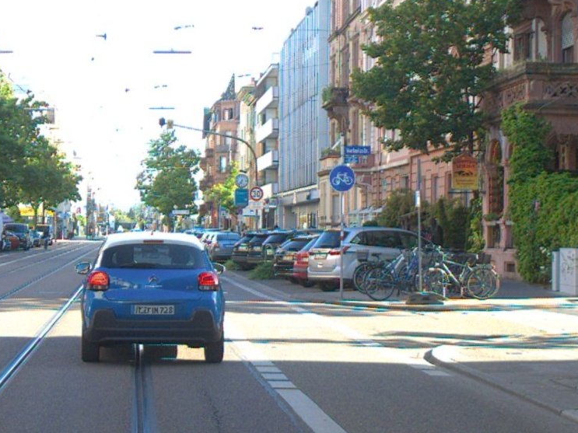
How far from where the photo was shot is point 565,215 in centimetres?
3124

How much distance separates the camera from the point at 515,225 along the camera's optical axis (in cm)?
3493

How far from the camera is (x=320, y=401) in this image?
1142 cm

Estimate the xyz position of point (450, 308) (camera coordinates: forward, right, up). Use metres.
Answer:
(26.29, 3.30, -1.80)

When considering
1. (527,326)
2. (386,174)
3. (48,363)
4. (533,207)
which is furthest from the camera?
(386,174)

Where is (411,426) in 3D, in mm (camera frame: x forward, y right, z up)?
(10228, 975, -1610)

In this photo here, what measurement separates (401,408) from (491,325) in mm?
10459

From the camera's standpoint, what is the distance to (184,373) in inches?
538

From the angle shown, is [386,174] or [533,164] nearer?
[533,164]

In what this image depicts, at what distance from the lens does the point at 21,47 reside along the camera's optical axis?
174 feet

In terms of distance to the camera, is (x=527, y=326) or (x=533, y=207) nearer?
(x=527, y=326)

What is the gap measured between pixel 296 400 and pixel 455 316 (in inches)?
470

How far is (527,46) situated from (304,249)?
38.0 ft

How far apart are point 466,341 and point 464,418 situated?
7.80m

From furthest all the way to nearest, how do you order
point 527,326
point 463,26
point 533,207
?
point 463,26 → point 533,207 → point 527,326

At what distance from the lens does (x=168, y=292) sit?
46.2 ft

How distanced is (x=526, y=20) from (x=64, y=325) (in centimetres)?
2619

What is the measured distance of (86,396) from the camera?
11.4m

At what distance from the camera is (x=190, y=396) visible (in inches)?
458

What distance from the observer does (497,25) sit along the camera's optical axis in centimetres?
3834

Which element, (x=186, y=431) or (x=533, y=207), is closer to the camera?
(x=186, y=431)

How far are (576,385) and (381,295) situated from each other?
1536 centimetres

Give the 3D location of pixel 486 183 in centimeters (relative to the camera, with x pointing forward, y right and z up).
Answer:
(3954, 605, 98)
